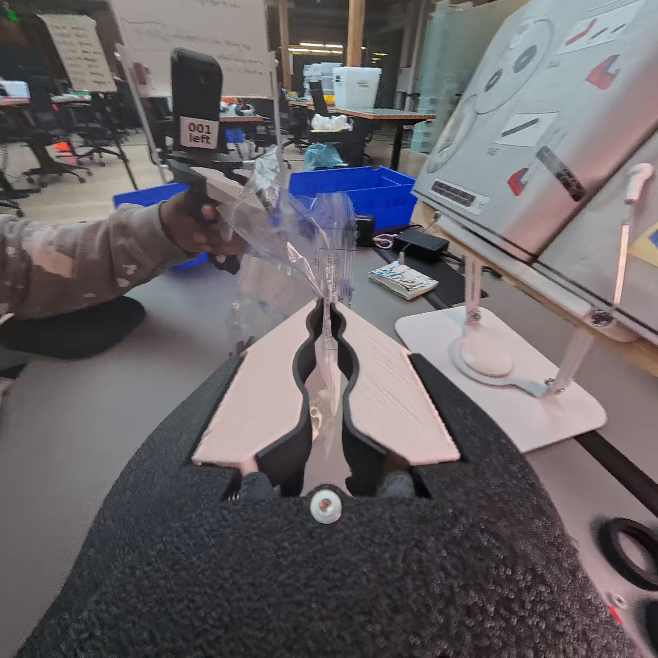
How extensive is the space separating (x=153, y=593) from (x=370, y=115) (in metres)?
3.495

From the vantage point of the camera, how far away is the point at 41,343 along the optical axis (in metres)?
0.364

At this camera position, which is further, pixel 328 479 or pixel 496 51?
pixel 496 51

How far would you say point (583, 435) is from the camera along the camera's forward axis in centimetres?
29.1

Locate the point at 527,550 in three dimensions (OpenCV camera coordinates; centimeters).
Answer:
(3.6, 4.0, 4.9)

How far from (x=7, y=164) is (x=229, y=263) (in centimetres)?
575.0

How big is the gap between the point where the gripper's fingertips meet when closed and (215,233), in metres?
0.217

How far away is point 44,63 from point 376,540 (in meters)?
6.566

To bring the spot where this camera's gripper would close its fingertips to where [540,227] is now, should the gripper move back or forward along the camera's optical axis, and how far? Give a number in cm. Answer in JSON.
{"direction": "forward", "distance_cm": 5.8}

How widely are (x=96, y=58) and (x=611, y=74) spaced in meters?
2.598

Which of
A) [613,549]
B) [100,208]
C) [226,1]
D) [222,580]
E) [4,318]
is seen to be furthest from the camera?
[100,208]

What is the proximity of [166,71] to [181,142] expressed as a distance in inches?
90.49

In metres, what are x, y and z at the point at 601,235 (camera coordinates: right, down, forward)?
(0.178, -0.061, 0.180)

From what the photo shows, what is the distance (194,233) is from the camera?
1.061 ft

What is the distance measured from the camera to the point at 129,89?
421.8 cm

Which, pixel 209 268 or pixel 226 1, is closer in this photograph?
pixel 209 268

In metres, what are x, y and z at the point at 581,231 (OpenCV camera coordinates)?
(0.174, -0.067, 0.190)

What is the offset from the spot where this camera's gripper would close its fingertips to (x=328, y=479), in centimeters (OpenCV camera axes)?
(0.0, 15.4, 10.3)

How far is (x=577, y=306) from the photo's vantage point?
0.609ft

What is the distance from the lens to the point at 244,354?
96mm

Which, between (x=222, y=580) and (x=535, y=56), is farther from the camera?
(x=535, y=56)

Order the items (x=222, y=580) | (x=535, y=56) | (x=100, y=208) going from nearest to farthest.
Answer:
(x=222, y=580)
(x=535, y=56)
(x=100, y=208)

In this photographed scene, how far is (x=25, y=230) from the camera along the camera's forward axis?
34.0 centimetres

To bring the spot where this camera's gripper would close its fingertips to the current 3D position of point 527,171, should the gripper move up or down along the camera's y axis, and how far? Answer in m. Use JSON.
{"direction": "up", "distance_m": 0.112}

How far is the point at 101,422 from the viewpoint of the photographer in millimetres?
296

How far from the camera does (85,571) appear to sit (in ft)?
0.153
